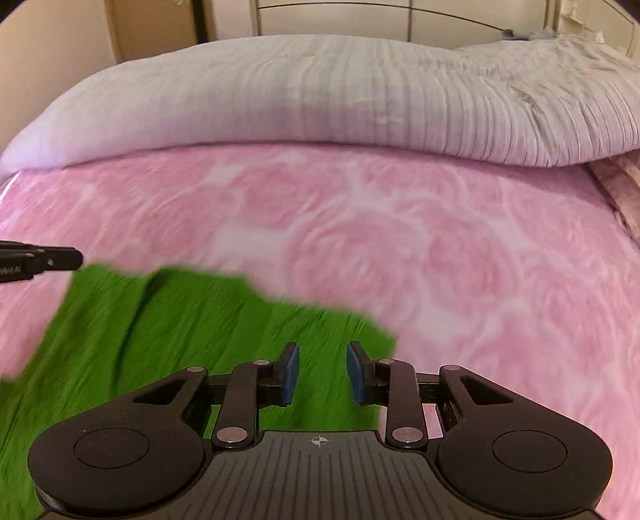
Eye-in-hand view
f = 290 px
How long would a straight line from the pink rose-patterned bedspread @ (400,240) to the green cloth @ (180,328) be, in millimeters? Digits only.
Answer:
194
distance camera the pink rose-patterned bedspread @ (400,240)
[millimeters] Digits only.
Answer:
252
how far away is the pale striped duvet @ (320,100) from pixel (334,338)
[millimeters] Digits only.
Answer:
320
